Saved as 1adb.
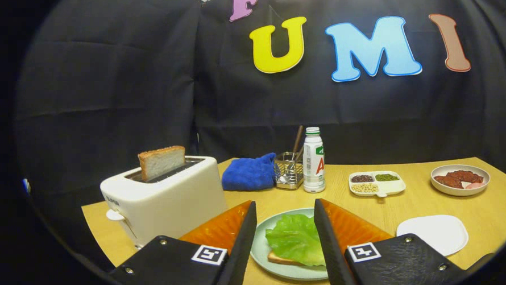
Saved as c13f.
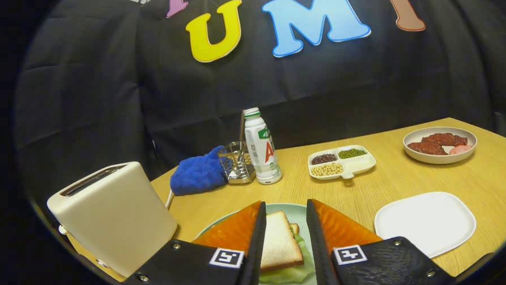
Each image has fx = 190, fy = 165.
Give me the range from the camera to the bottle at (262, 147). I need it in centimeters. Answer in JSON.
{"estimate_cm": 42.1}
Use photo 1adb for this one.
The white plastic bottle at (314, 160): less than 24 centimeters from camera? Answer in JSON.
{"estimate": false}
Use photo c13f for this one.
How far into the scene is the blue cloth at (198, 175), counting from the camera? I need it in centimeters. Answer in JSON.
{"estimate_cm": 47.6}
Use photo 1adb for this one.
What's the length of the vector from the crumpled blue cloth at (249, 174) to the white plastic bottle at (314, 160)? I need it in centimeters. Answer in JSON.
{"estimate_cm": 19.8}
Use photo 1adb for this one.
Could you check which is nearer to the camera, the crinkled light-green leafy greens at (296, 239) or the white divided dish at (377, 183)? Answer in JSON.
{"estimate": "crinkled light-green leafy greens"}
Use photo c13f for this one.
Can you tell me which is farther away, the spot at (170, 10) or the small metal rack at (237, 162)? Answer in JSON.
{"estimate": "spot at (170, 10)"}
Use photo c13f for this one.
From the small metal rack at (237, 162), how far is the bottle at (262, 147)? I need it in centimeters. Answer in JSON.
{"estimate_cm": 10.2}
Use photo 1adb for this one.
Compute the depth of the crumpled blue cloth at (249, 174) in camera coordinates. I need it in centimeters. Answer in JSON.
{"estimate_cm": 55.1}
